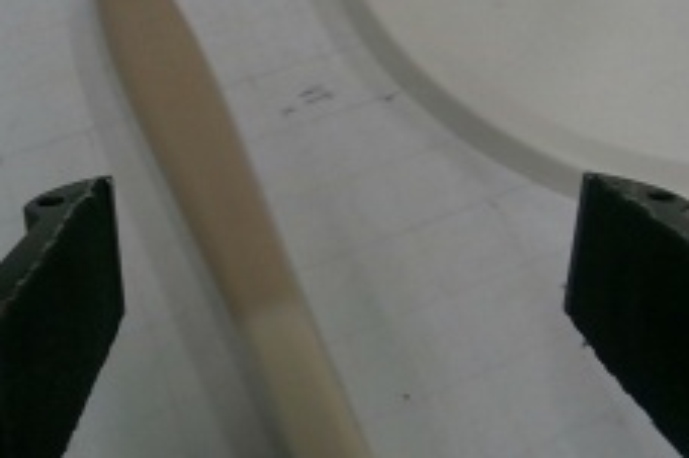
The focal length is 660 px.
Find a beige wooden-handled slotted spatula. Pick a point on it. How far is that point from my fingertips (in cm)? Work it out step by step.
Where the fingertips would meet: at (328, 228), depth ≈ 11.2 cm
Beige wooden-handled slotted spatula: at (241, 222), depth ≈ 15.2 cm
Forward = object depth − fingertip depth = 15.2 − 11.2 = 4.0 cm
Right of the fingertips ≈ -1.7 cm
Down from the fingertips ≈ 0.1 cm
Straight-line distance = √(forward² + right² + down²) = √(4.0² + (-1.7)² + 0.1²) = 4.3 cm
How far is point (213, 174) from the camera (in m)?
0.16
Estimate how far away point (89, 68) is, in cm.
19.0
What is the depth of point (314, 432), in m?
0.14
